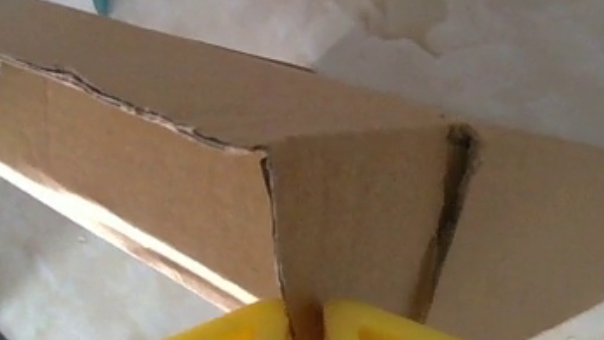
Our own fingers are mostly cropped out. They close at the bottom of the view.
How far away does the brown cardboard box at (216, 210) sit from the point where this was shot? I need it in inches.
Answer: 5.4 inches
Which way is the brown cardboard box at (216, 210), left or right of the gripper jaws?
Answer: Left
